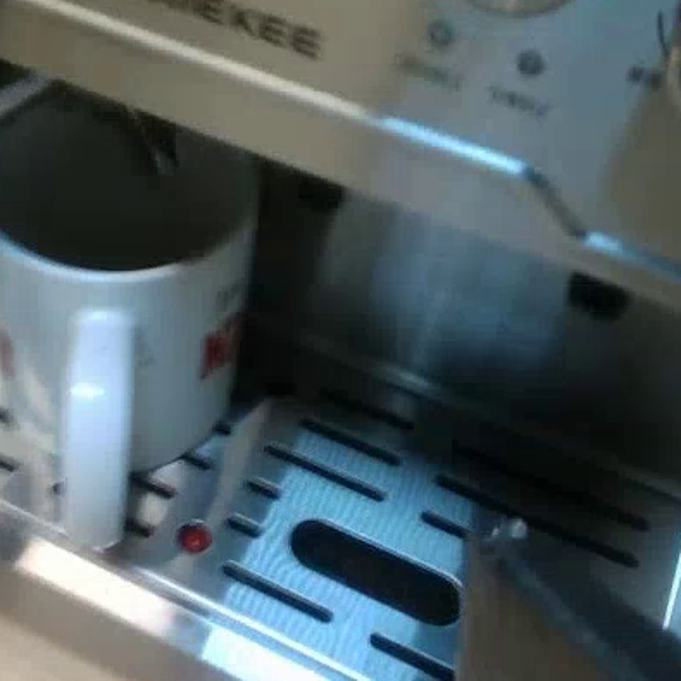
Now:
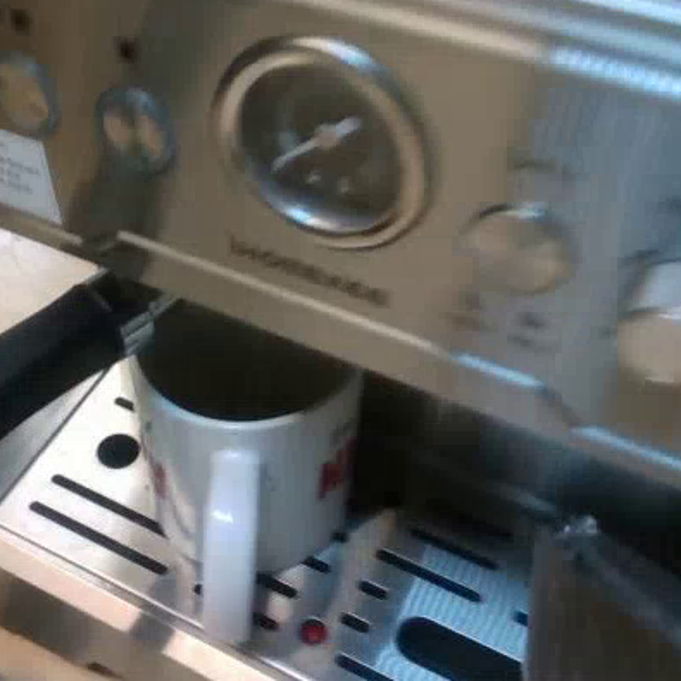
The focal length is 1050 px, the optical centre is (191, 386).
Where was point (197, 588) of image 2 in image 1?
[56, 488]
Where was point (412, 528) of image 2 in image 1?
[305, 420]
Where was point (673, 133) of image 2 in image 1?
out of view
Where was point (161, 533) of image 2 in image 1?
[10, 422]
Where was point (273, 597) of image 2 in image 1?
[147, 497]
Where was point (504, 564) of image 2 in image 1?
[407, 459]
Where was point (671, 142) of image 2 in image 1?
out of view
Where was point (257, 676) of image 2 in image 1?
[129, 589]
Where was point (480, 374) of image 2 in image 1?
[441, 160]
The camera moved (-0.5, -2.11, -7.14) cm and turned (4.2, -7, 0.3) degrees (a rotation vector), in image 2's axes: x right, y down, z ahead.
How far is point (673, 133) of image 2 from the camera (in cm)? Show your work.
Same point in image 1: out of view, so can't triangulate
Estimated depth ~ 16.9 cm
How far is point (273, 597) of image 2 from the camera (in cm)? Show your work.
Same point in image 1: (147, 497)
Lens distortion: small
With the camera's turn undone = (147, 497) rotated by (-4.2, 7, -0.3) degrees = (277, 576)
Disparity in y = 576 - 597 = -21 px
Pixels from centre = 576 - 386 = 190 px
Depth = (focal length * move down - pixels from centre * move ahead) / disparity = (1050 * (-2.11) - 190 * (-7.14)) / (-21) = (-2215.5 - (-1356.6)) / (-21) = -858.9 / (-21) = 40.9 cm
